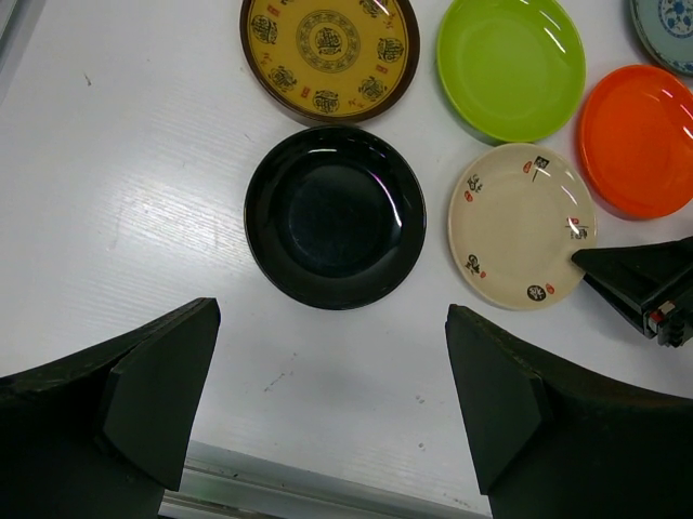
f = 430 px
So, the shiny black plate located at (x=336, y=211) or the smooth lime green plate located at (x=511, y=54), which would you say is farther from the gripper's fingertips?
=> the smooth lime green plate
If the brown-gold patterned plate located at (x=336, y=60) marks the destination, how far should the smooth lime green plate located at (x=511, y=54) travel left/right, up/down and forward/back as the camera sees it?
=> 16.4 cm left, 2.3 cm down and 3.6 cm back
